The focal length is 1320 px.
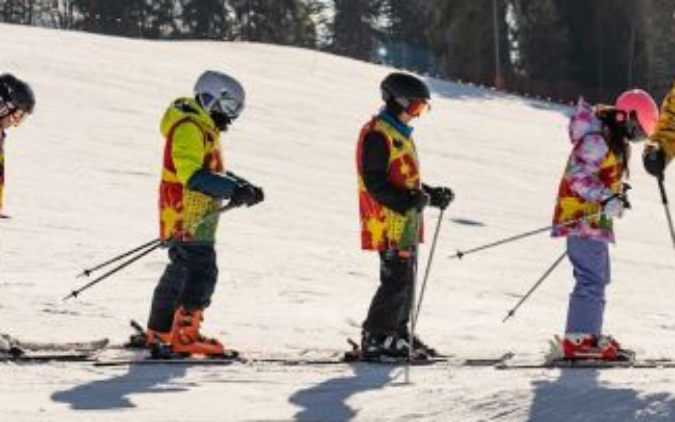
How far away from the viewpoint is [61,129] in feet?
75.1

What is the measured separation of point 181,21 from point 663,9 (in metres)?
25.2

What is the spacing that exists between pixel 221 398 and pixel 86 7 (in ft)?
201

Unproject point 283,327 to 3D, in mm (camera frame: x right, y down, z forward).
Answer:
(-439, 945, 10691)

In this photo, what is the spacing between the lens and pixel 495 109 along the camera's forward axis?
117 feet

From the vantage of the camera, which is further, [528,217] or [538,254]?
[528,217]

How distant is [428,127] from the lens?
29732 millimetres

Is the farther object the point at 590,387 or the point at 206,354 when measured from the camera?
the point at 206,354

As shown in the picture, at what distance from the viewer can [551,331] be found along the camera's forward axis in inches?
451

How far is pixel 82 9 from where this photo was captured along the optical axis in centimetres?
6610

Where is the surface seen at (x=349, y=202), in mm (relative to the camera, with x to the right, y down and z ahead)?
(188, -123, 19889)

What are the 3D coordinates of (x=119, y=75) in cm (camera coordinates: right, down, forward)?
(-486, -300, 2968)

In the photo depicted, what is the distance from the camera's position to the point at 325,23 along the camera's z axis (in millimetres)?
73364

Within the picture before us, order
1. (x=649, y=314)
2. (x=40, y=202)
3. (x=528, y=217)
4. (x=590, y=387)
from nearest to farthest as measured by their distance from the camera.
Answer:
(x=590, y=387) < (x=649, y=314) < (x=40, y=202) < (x=528, y=217)

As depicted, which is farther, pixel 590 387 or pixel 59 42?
pixel 59 42

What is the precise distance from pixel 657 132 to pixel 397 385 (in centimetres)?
185

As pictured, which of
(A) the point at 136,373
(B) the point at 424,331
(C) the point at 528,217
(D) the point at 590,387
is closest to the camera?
(D) the point at 590,387

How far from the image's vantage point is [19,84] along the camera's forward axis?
8.24 m

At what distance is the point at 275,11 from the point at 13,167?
1909 inches

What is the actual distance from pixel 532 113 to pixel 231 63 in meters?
8.39

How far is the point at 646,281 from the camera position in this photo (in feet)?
53.1

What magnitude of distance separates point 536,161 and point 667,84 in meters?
34.2

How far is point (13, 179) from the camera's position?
18317 millimetres
